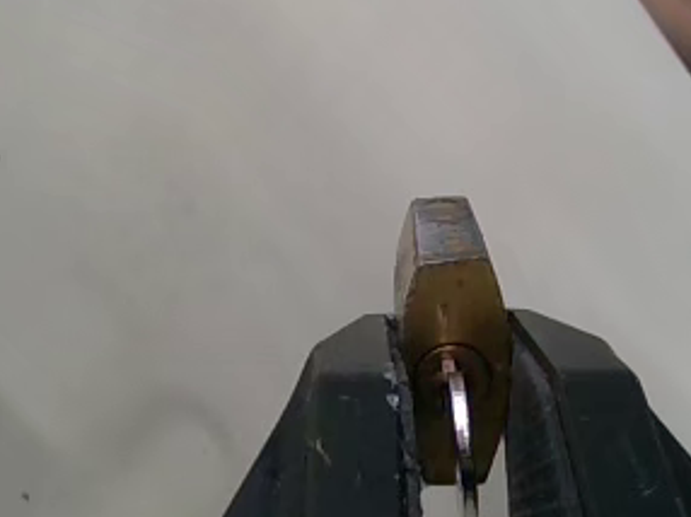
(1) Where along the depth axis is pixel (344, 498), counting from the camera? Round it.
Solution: Close to 3 in.
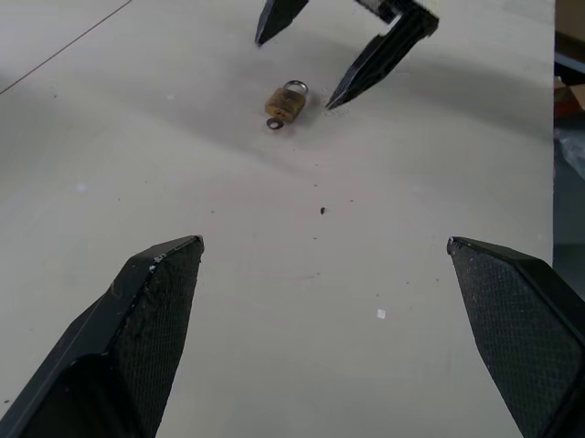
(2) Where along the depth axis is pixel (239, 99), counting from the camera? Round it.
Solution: Close to 10 in.
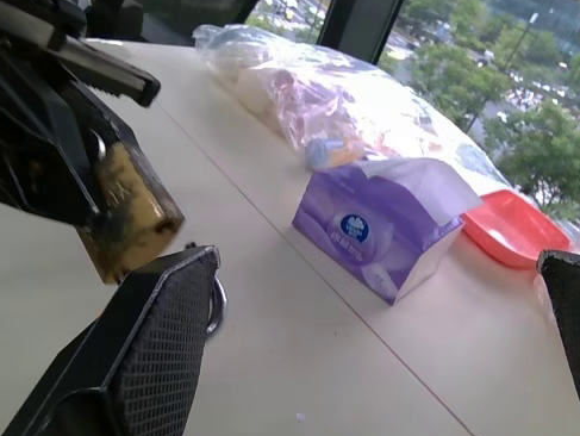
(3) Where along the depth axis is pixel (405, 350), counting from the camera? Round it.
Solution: Close to 13 in.
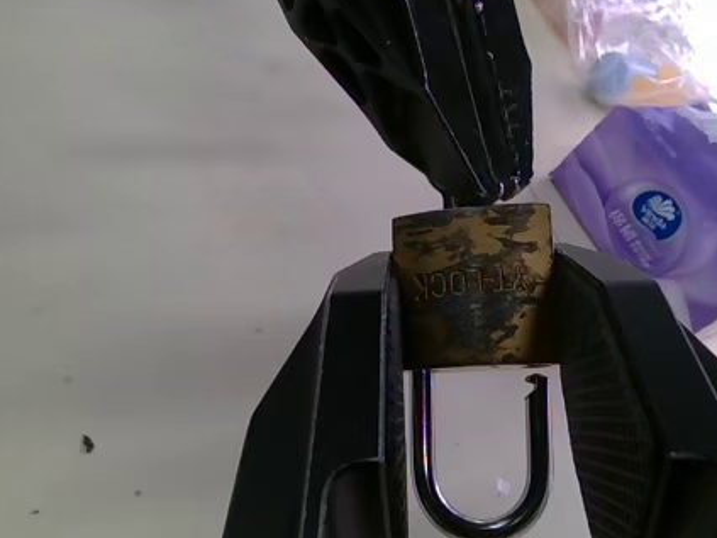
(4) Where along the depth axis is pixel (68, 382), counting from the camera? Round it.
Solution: Close to 8 in.
